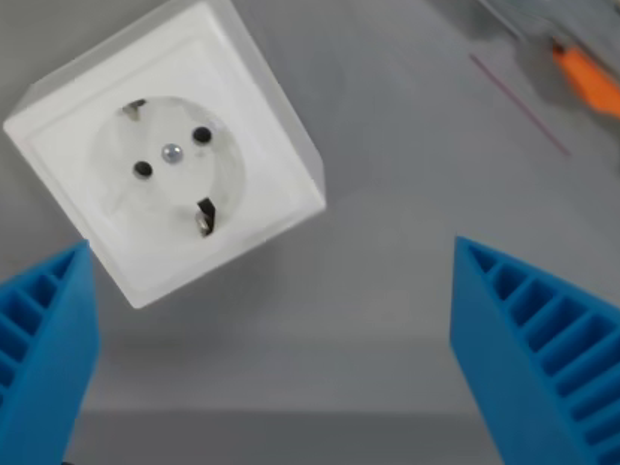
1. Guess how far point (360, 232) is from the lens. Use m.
Approx. 0.290 m.
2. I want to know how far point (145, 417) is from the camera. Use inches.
Approx. 12.3 in.
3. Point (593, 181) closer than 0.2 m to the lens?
No.
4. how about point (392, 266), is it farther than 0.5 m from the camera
No.
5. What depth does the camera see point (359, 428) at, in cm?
Approx. 31.8 cm.
